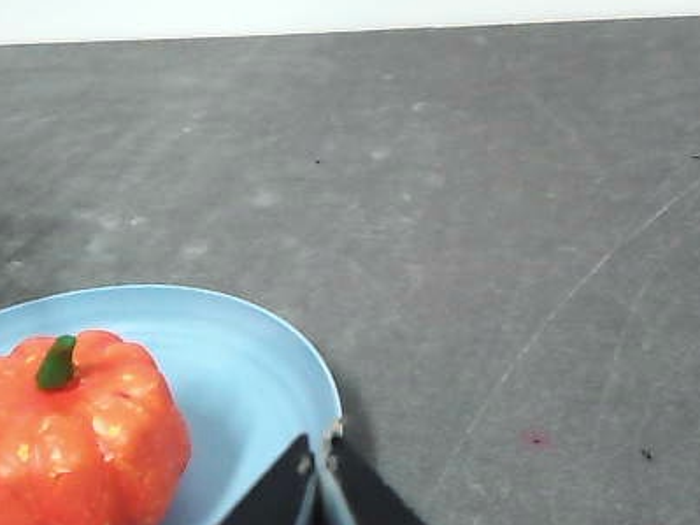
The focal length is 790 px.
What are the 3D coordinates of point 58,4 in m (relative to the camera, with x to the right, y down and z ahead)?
(-0.290, -0.257, 0.794)

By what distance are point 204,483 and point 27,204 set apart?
286 millimetres

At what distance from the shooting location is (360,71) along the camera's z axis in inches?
25.78

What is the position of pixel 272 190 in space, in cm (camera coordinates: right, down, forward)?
(-4.7, -4.4, 48.4)

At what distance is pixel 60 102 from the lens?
64.8 centimetres

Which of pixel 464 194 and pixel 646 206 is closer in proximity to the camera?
pixel 646 206

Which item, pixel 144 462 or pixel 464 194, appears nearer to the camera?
pixel 144 462

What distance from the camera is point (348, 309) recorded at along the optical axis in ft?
1.213

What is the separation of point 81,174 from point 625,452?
1.272 feet

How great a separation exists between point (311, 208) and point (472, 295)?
5.03 inches

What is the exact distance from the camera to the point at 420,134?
536 mm

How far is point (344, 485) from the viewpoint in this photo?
0.346ft

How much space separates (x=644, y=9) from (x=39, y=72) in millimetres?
541

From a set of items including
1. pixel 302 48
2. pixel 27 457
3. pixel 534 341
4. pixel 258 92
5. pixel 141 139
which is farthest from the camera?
pixel 302 48

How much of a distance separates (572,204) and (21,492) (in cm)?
31.9

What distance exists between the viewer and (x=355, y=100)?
0.601 meters

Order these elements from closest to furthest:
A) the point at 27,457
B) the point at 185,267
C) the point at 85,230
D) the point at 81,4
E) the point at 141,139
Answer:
the point at 27,457, the point at 185,267, the point at 85,230, the point at 141,139, the point at 81,4

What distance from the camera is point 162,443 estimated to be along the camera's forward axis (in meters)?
0.246

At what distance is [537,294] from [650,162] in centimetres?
15.3

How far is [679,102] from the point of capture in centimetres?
54.1

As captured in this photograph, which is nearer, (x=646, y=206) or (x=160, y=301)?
(x=160, y=301)

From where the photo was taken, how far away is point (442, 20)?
74.4cm

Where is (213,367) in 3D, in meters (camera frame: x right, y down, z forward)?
(-0.058, 0.045, 0.331)
